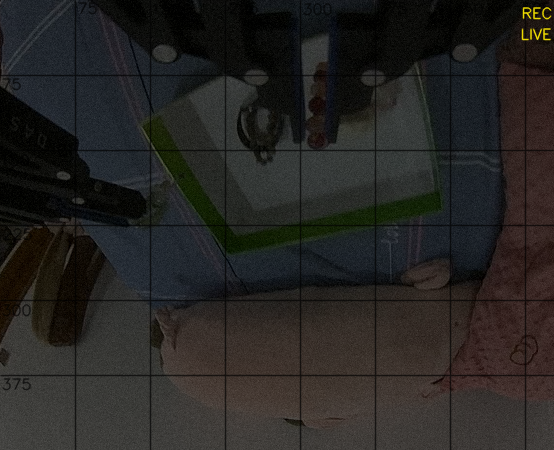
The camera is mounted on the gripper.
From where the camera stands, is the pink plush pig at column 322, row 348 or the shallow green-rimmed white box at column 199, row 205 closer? the shallow green-rimmed white box
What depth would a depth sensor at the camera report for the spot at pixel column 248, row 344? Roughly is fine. about 47 centimeters
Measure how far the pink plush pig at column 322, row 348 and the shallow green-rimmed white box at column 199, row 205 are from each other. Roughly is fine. about 28 centimeters
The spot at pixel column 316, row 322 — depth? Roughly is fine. about 45 centimeters
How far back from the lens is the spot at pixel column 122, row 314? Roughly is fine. about 98 centimeters
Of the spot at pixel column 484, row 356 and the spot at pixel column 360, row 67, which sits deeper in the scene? the spot at pixel column 484, row 356
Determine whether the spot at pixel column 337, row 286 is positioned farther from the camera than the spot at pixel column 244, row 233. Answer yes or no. yes
